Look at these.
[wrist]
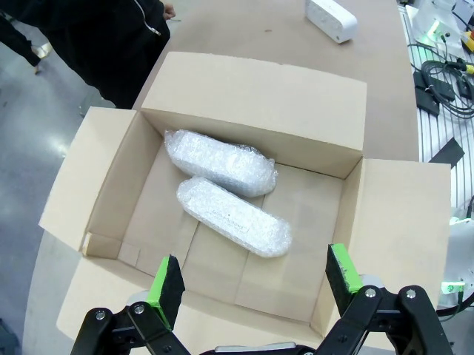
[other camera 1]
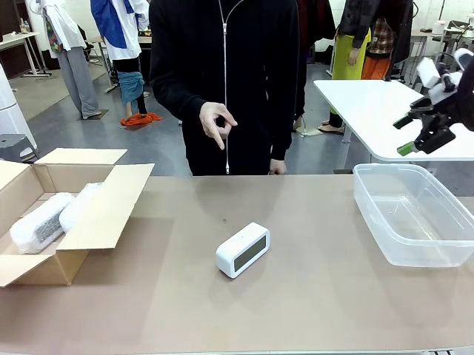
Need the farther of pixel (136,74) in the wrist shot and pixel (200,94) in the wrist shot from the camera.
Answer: pixel (136,74) in the wrist shot
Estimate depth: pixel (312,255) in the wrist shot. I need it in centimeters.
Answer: 39.8 cm
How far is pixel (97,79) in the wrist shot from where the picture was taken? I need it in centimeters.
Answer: 65.5 cm
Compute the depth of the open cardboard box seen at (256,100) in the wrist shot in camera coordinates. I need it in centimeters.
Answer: 37.7 cm
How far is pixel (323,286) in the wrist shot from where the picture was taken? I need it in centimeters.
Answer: 37.1 cm
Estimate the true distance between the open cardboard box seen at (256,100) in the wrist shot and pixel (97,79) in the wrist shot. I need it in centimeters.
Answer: 53.4 cm
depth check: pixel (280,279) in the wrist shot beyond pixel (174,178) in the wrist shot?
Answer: no
